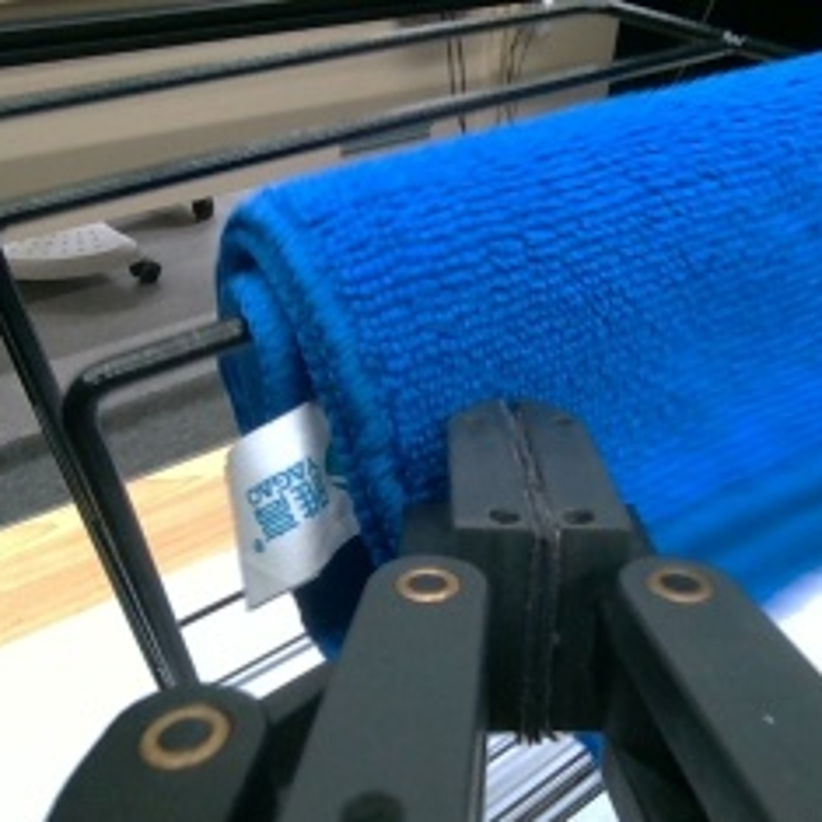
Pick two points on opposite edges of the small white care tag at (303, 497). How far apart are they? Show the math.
Physical size ≈ 1.4 cm
Endpoints: (235, 518), (345, 485)
Size in pixels = √((345 − 235)² + (518 − 485)²) = 115 px
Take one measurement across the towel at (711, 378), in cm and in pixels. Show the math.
Physical size ≈ 9.2 cm
Endpoints: (645, 91), (761, 595)
Size in pixels = √((761 − 645)² + (595 − 91)²) = 517 px
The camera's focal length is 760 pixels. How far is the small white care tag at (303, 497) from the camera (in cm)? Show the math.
Distance from the camera = focal length × physical size / size in pixels = 760 × 1.4 / 115 = 9.3 cm
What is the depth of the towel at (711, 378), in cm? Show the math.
Distance from the camera = focal length × physical size / size in pixels = 760 × 9.2 / 517 = 13.5 cm
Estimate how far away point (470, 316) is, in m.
0.100
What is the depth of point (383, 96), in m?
1.467
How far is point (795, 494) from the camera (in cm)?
12.4
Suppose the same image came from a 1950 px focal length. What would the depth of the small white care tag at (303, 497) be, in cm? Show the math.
Distance from the camera = focal length × physical size / size in pixels = 1950 × 1.4 / 115 = 23.7 cm
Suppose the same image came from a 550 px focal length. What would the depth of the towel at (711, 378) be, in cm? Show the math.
Distance from the camera = focal length × physical size / size in pixels = 550 × 9.2 / 517 = 9.8 cm
